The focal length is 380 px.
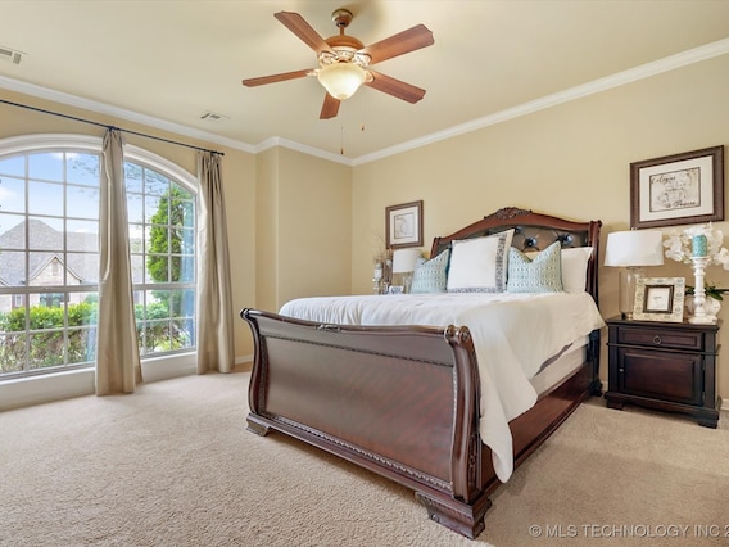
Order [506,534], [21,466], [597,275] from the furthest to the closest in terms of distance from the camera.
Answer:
[597,275] > [21,466] > [506,534]

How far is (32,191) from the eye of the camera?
11.0ft

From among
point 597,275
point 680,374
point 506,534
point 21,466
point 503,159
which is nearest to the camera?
point 506,534

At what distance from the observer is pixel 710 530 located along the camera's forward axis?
5.11 ft

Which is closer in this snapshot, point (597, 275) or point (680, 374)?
point (680, 374)

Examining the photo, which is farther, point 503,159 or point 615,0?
point 503,159

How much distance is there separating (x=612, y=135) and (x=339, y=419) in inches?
129

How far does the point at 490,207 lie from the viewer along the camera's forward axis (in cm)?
409

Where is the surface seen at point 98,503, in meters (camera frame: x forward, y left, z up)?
(1.73, 1.24, -1.07)

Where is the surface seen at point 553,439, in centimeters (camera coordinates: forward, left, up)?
(241, -117, -103)

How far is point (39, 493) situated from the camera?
1803mm

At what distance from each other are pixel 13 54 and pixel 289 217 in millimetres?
2703

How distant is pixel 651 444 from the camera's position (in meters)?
2.34

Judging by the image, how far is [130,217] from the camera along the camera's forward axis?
12.8ft

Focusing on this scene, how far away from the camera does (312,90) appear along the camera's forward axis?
135 inches

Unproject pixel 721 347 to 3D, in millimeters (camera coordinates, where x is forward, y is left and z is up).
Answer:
(2918, -2642, -547)

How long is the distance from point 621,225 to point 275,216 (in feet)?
11.4

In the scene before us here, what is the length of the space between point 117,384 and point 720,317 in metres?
5.05

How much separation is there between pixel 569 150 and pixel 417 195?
1682 millimetres

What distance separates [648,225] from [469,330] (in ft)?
8.51

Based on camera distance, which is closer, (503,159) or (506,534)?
(506,534)

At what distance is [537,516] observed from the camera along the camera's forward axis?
1.65 m

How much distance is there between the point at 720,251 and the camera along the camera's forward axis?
108 inches
